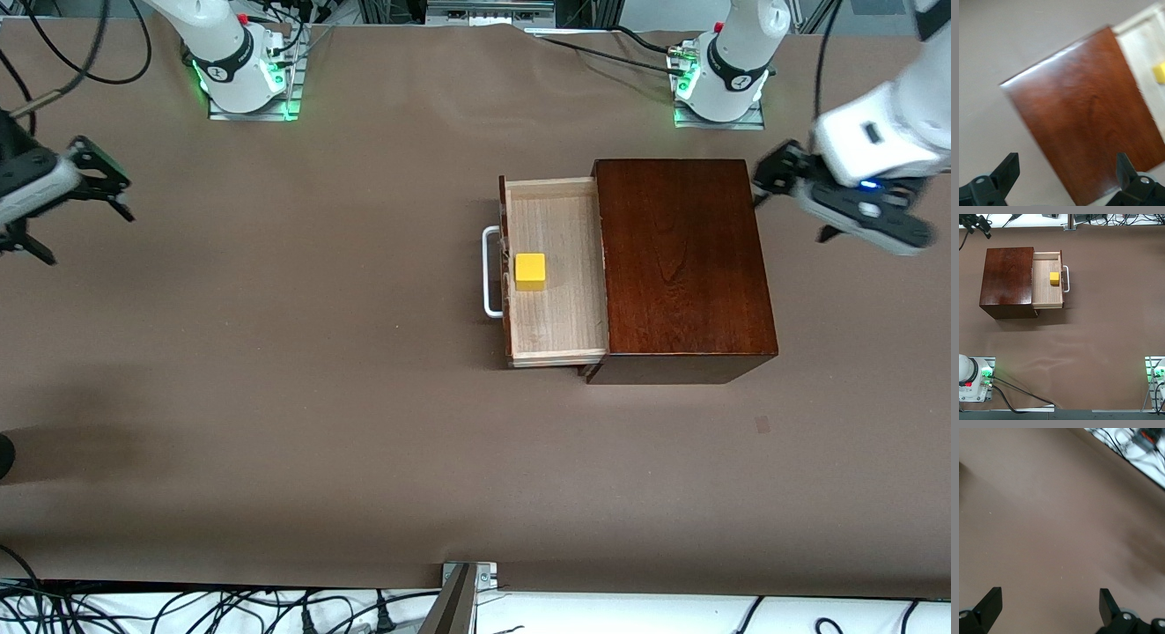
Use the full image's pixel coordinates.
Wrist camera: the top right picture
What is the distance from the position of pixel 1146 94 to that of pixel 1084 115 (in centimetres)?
22.4

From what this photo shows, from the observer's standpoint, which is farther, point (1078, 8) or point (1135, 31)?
point (1078, 8)

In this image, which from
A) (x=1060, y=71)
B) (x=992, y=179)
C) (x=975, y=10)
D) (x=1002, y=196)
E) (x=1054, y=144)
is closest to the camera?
(x=1002, y=196)

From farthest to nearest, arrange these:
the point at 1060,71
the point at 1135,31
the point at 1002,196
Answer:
the point at 1135,31, the point at 1060,71, the point at 1002,196

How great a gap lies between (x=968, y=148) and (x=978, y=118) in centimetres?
11.4

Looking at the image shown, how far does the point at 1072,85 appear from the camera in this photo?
347mm

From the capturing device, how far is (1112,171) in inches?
14.94

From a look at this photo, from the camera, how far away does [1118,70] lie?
34.5 cm

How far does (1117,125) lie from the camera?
0.363 m

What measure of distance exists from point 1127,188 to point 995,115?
1.759 ft

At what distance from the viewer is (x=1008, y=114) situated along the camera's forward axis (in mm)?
566

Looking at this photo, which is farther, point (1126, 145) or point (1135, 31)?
point (1135, 31)

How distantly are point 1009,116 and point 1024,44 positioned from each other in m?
0.241

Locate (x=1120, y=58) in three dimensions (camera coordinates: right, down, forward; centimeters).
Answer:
(12.3, -9.4, 34.1)

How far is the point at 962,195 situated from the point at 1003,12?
54.6 centimetres

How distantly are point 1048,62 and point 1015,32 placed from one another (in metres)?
0.262

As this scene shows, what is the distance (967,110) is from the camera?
1.841 feet

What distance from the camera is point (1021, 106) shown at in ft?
1.149

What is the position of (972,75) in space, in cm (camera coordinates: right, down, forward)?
(-28.4, -8.8, 54.6)

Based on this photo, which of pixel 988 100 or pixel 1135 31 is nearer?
pixel 1135 31

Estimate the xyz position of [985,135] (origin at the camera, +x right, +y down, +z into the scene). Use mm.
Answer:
(-256, 111, 574)

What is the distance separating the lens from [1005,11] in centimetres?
52.0

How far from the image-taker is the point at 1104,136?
0.366 metres
